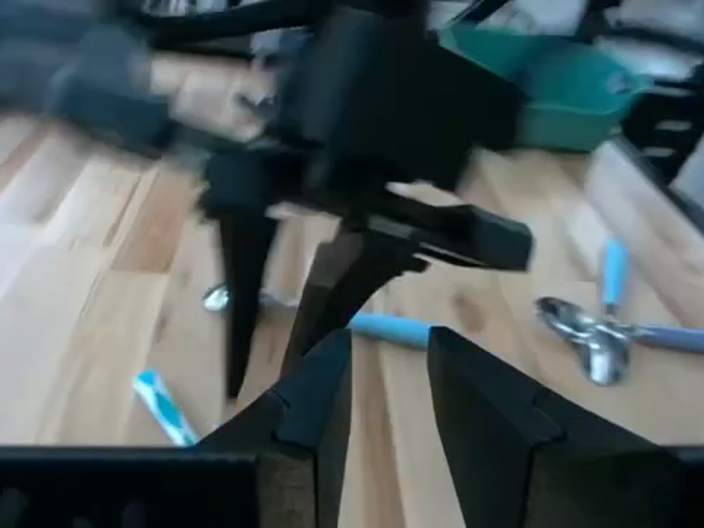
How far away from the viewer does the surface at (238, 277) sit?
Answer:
Roughly 17 cm.
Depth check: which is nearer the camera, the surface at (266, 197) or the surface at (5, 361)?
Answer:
The surface at (266, 197) is nearer the lens.
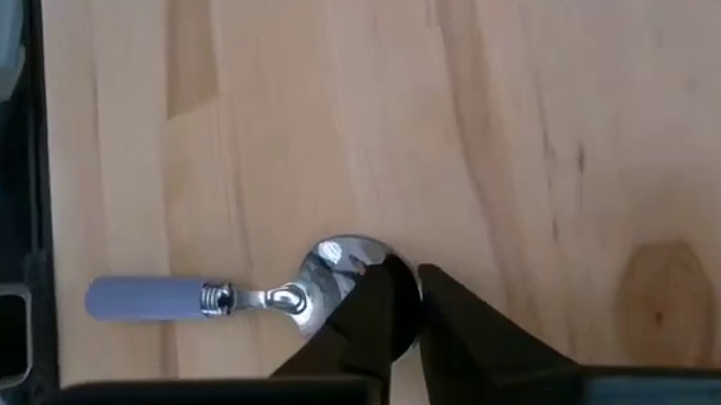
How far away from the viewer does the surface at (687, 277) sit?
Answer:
Roughly 8 cm.
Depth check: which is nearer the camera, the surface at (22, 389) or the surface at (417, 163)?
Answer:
The surface at (417, 163) is nearer the lens.
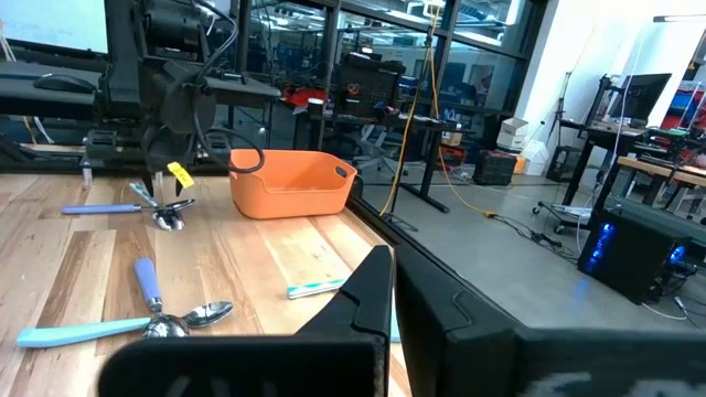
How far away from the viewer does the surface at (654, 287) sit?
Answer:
Roughly 232 cm.
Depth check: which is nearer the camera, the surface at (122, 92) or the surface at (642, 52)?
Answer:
The surface at (122, 92) is nearer the lens.
